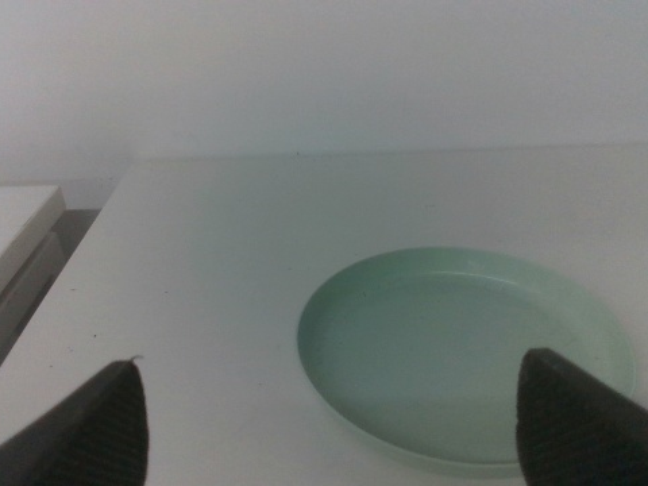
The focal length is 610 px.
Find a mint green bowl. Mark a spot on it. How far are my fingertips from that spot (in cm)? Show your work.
Where the fingertips would meet: pixel (331, 402), depth: about 11.9 cm
Mint green bowl: pixel (424, 321), depth: about 39.6 cm
Ahead = object depth - fingertip depth = 39.6 - 11.9 = 27.7 cm
Right of the fingertips: about 6.9 cm
Down from the fingertips: about 2.0 cm
Distance = sqrt(ahead^2 + right^2 + down^2) = sqrt(27.7^2 + 6.9^2 + 2.0^2) = 28.6 cm
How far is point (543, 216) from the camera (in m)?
0.508
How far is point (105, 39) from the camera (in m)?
0.569
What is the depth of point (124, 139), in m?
0.622
